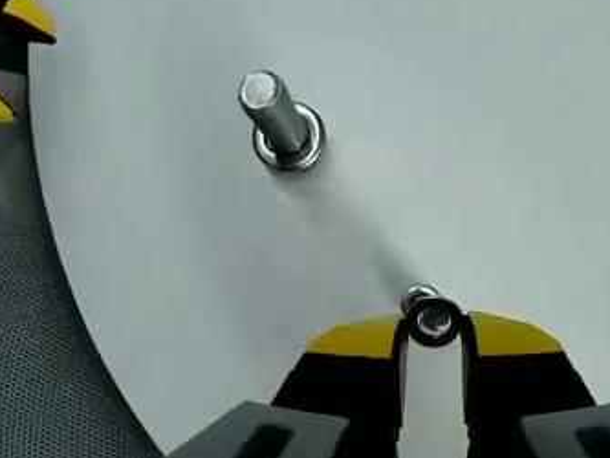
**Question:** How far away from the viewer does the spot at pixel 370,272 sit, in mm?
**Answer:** About 193 millimetres from the camera.

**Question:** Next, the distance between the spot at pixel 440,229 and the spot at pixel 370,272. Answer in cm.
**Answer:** Best guess: 4.1 centimetres.

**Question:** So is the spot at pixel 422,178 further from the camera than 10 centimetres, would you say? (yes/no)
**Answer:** yes

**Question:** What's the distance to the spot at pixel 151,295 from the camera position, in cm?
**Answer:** 21.6 centimetres from the camera.

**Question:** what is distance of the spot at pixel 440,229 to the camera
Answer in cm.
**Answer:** Maybe 18.7 centimetres.

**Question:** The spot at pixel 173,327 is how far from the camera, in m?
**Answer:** Approximately 0.211 metres.

